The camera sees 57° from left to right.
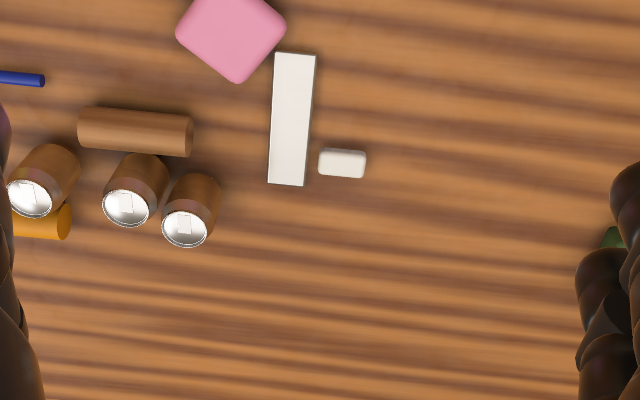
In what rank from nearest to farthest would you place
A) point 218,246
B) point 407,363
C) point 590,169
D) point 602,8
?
point 602,8 → point 590,169 → point 218,246 → point 407,363

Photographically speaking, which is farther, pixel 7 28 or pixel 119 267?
pixel 119 267

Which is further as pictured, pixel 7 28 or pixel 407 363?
pixel 407 363

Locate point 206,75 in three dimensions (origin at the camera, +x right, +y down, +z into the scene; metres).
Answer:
(-0.117, -0.129, 0.616)

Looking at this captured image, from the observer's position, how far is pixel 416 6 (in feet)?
1.868

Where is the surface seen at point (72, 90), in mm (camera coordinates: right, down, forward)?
(-262, -116, 630)

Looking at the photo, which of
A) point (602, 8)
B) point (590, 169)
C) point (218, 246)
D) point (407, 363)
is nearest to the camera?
point (602, 8)

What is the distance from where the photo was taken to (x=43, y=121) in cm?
65.2

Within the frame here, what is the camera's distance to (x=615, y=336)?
145 millimetres

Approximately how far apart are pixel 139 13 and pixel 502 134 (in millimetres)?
394

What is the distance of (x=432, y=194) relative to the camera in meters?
0.687

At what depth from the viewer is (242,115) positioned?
639 millimetres

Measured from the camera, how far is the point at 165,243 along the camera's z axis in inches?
29.15

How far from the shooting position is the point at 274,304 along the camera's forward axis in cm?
79.1

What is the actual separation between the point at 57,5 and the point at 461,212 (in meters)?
0.484

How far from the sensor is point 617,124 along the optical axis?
63.0cm

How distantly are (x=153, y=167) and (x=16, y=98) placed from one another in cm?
16.3

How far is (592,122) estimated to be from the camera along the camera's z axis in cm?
63.0

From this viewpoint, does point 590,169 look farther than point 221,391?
No

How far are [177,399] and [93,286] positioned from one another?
24.1cm

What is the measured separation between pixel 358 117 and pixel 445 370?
0.419 metres

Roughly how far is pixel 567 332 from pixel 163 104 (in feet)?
1.959

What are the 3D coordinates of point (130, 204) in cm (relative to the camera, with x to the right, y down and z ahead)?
(-19.5, 0.5, 61.4)
